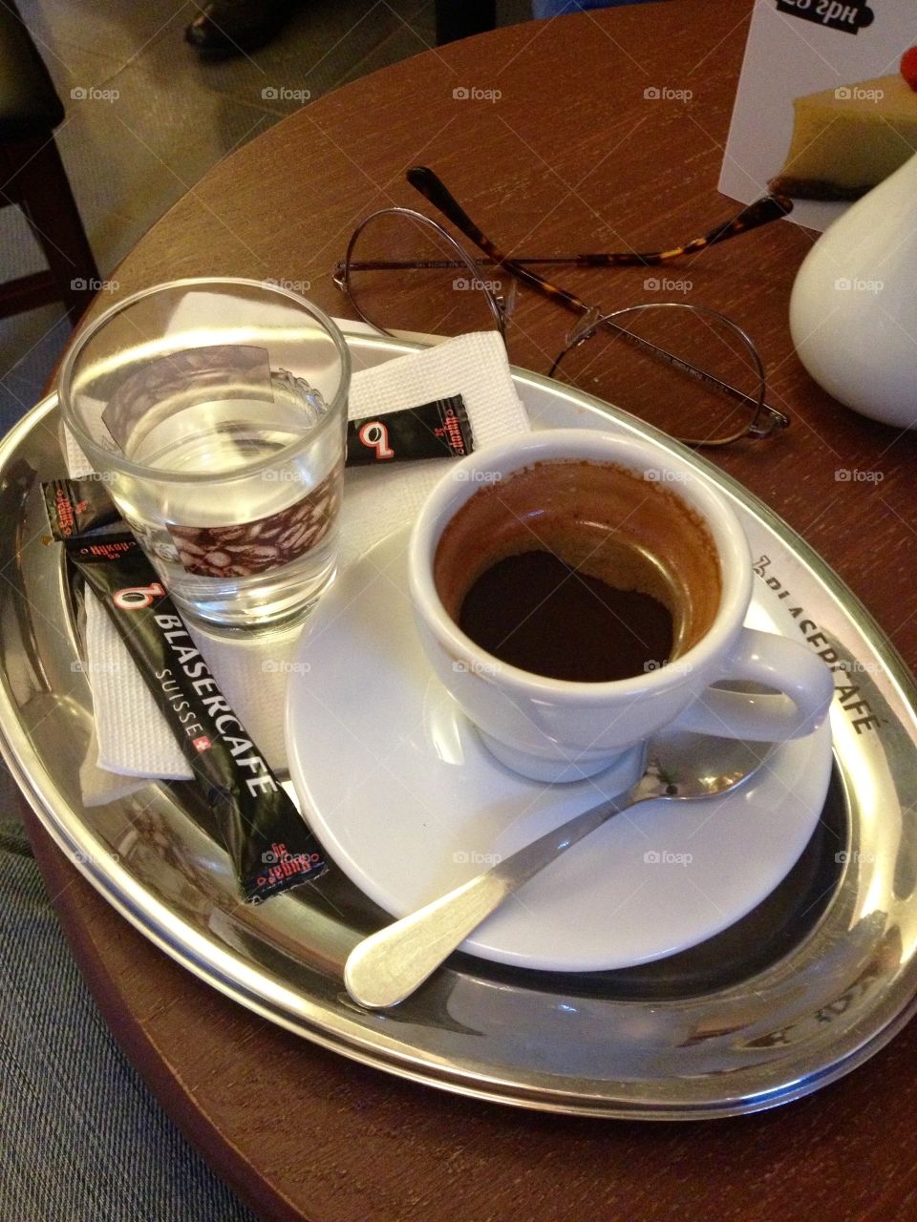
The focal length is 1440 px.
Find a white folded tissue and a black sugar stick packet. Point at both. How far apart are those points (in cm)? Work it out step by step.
White folded tissue: at (359, 529), depth ≈ 33.7 cm
Black sugar stick packet: at (186, 695), depth ≈ 30.5 cm
Offset in the image plane ≈ 5.1 cm
Depth offset = 33.7 - 30.5 = 3.2 cm
Distance = sqrt(offset in the image plane^2 + depth offset^2) = sqrt(5.1^2 + 3.2^2) = 6.0 cm
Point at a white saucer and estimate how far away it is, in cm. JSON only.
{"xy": [480, 808], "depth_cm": 29.1}
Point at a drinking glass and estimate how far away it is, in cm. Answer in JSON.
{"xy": [219, 440], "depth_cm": 34.6}
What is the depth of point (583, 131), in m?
0.441
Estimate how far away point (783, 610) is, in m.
0.326
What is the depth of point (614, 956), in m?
0.272
